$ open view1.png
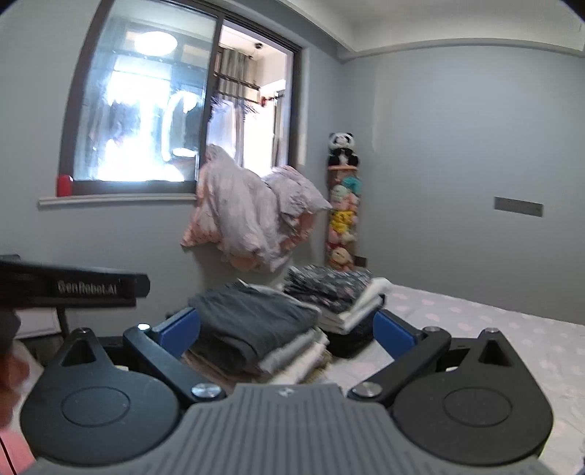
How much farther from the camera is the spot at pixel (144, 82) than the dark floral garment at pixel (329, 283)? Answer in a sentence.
It's 45 centimeters deeper.
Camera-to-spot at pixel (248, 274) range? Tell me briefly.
183 centimeters, roughly.
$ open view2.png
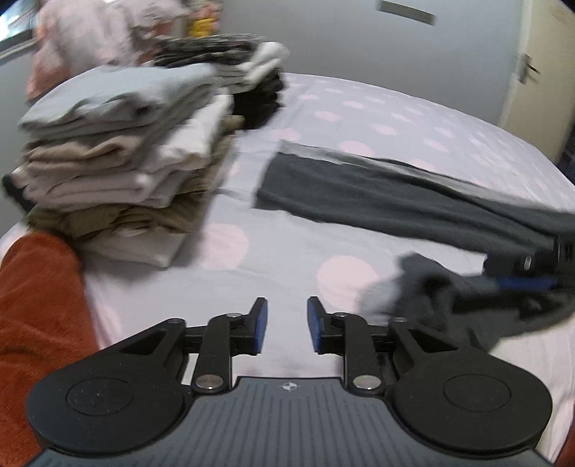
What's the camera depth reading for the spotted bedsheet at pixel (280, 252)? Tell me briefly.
Roughly 30 centimeters.
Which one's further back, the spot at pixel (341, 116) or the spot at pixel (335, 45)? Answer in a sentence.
That's the spot at pixel (335, 45).
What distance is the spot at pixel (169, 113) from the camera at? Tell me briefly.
22 centimeters from the camera.
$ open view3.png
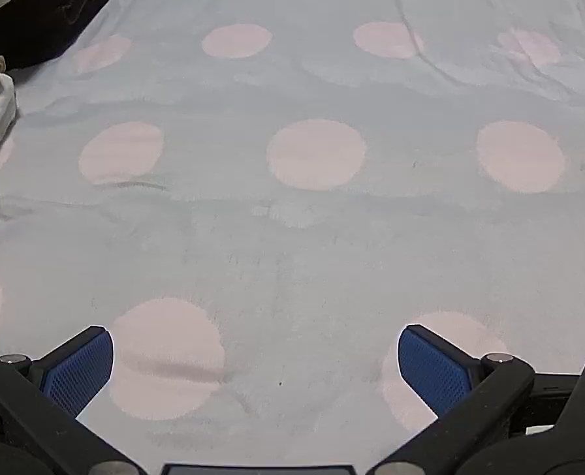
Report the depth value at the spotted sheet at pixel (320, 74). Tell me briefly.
About 39 centimeters from the camera.
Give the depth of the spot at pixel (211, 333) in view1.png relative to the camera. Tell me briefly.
45 centimeters or so.
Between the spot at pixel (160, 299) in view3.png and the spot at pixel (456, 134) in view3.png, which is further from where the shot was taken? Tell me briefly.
Farther: the spot at pixel (456, 134) in view3.png
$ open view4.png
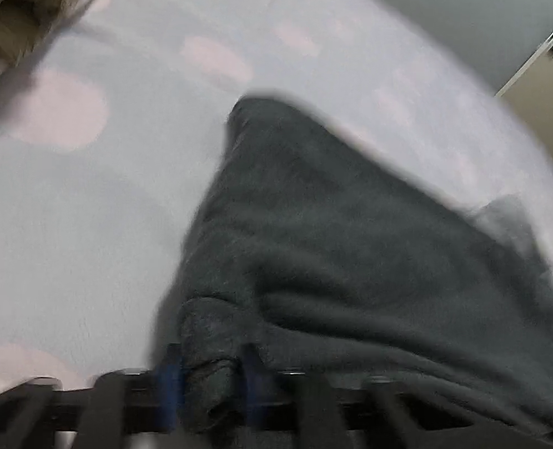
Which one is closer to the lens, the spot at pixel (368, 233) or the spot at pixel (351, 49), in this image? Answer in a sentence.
That would be the spot at pixel (368, 233).
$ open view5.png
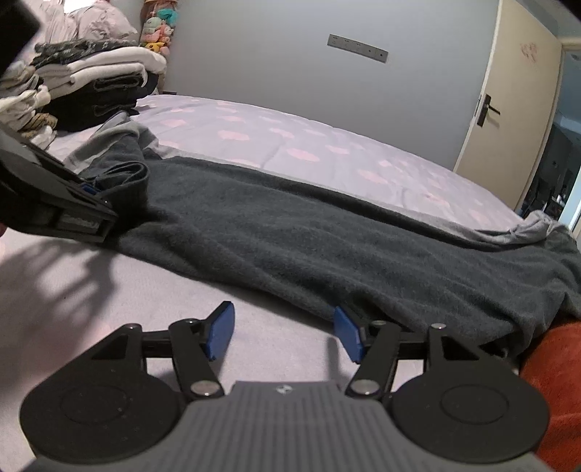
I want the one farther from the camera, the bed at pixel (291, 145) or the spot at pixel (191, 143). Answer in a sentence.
The bed at pixel (291, 145) is farther.
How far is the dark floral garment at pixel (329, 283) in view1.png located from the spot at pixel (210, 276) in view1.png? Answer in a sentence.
I get 103 centimeters.
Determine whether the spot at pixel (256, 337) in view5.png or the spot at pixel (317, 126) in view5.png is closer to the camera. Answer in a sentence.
The spot at pixel (256, 337) in view5.png is nearer.
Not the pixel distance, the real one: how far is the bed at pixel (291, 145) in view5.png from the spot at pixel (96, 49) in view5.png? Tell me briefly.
Roughly 48 centimeters.
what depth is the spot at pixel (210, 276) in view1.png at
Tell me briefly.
Roughly 161 centimeters from the viewpoint.
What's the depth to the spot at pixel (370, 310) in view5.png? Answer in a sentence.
The depth is 16 centimeters.
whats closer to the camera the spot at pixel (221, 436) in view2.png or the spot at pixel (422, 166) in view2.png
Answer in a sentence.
It's the spot at pixel (221, 436) in view2.png.
